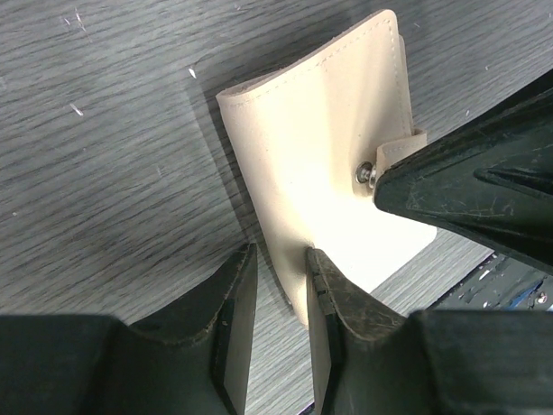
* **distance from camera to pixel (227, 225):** 0.144 metres
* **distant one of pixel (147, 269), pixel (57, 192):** pixel (147, 269)
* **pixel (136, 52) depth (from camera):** 0.111 metres
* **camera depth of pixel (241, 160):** 0.130 metres
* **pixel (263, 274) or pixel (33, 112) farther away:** pixel (263, 274)
